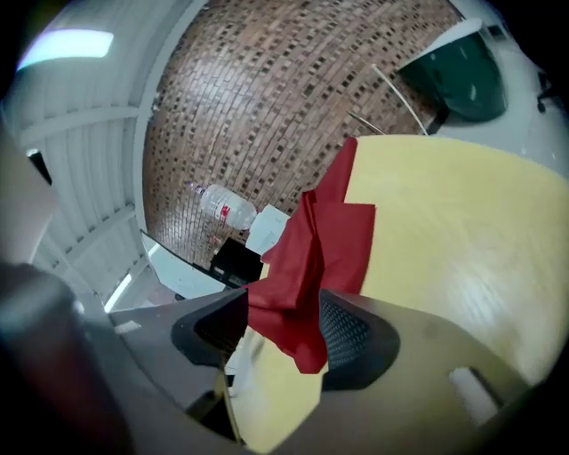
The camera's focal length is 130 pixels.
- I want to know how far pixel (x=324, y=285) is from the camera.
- Roughly 17.6 cm.
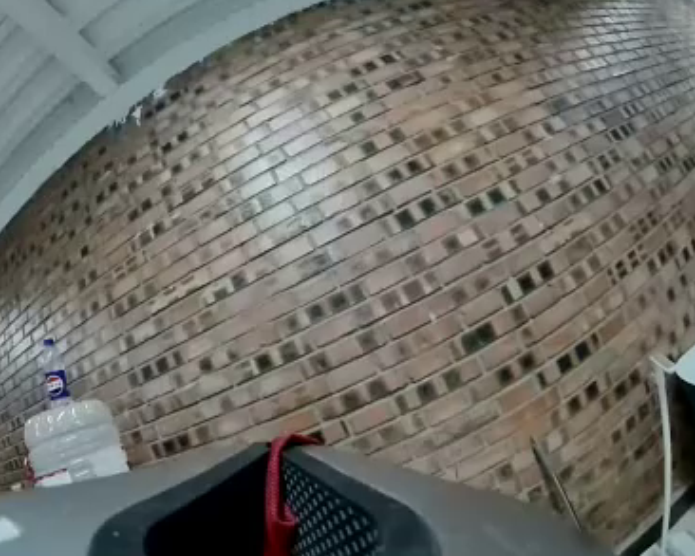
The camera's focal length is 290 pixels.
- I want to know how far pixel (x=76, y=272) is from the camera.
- Roughly 79.2 cm.
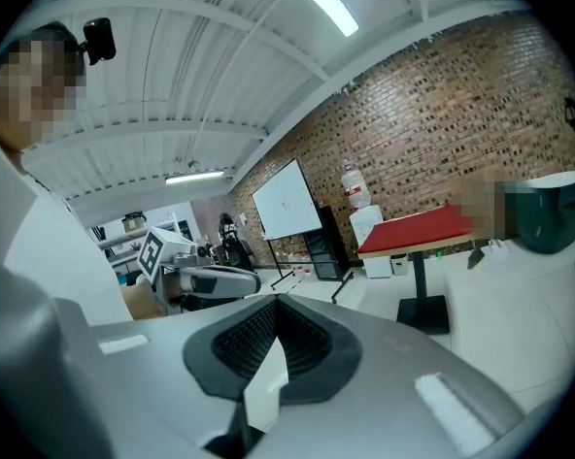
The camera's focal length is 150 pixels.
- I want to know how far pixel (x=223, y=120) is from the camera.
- Roughly 192.0 cm.
